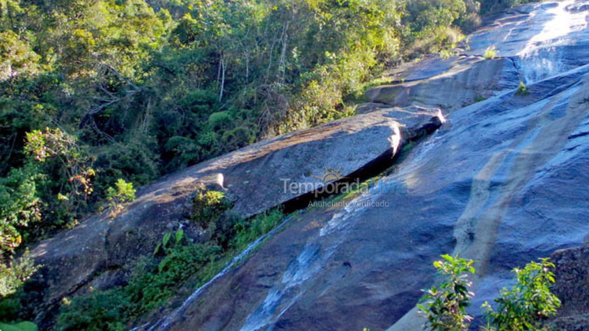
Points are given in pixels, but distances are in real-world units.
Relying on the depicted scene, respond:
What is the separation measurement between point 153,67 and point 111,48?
1499 mm

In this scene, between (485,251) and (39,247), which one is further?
(39,247)

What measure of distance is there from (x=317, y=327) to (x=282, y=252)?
2.66 meters

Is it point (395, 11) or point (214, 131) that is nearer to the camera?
point (214, 131)

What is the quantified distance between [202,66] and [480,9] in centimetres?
1892

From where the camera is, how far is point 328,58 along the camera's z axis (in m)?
17.7

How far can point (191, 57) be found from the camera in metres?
18.9

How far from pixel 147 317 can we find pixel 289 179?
4.48 m

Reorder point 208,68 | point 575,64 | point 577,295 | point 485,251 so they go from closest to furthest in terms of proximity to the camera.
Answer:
1. point 577,295
2. point 485,251
3. point 575,64
4. point 208,68

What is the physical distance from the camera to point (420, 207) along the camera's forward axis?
9.36 meters

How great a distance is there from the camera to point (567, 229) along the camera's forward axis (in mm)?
7046

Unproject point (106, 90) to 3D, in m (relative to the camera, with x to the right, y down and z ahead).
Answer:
(-6.27, -2.56, 17.62)

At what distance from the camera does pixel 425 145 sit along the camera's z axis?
42.9 feet

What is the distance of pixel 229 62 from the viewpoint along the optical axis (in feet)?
62.0

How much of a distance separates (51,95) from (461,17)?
807 inches

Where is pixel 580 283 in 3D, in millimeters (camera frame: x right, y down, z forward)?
(2956, 1220, 4946)

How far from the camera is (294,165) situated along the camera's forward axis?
43.0 feet

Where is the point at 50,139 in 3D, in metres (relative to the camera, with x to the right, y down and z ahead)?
(-6.43, -0.71, 14.13)

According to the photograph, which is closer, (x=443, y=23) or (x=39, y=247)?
(x=39, y=247)

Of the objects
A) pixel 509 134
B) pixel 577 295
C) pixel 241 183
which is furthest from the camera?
pixel 241 183

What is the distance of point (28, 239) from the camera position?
42.7ft

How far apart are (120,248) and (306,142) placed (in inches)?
207

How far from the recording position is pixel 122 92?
17.8m
